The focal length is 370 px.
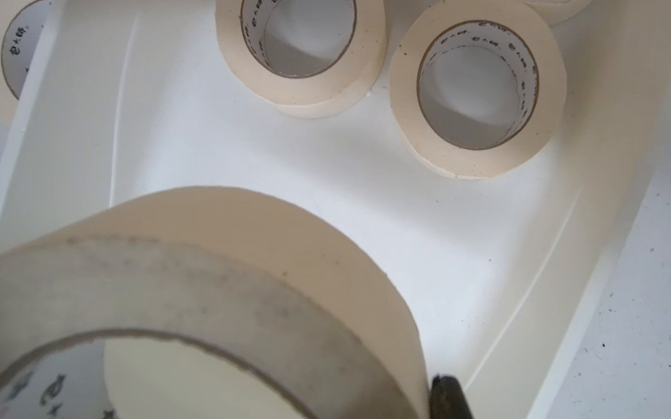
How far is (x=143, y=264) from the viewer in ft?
0.21

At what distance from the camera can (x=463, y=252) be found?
27.3cm

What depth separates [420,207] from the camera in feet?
0.91

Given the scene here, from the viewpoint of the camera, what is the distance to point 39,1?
0.29 metres

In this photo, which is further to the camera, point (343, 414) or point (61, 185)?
point (61, 185)

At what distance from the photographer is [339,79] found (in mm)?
250

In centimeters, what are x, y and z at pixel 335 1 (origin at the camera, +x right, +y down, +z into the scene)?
(0.2, -15.2, 28.7)

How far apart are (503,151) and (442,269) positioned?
94 mm

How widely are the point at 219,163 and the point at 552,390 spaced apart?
10.41 inches

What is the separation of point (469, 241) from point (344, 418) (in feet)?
0.75

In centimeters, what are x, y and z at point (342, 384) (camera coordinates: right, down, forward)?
(0.2, 2.9, 6.7)

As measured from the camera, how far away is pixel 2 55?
299mm

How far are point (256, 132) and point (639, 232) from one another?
0.30m

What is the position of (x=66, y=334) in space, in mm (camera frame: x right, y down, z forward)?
(-46, 20, 71)

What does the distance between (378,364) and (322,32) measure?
27.2 cm

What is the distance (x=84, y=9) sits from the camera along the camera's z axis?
0.817ft

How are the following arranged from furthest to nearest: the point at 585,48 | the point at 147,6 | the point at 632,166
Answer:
the point at 147,6, the point at 585,48, the point at 632,166

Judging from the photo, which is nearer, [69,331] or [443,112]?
[69,331]

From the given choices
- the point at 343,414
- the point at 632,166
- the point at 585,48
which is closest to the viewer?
the point at 343,414

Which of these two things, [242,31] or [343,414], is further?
[242,31]

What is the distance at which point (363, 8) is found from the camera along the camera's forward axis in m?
0.25

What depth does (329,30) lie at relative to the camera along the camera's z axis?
0.945 feet

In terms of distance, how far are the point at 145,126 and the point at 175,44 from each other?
0.07 m
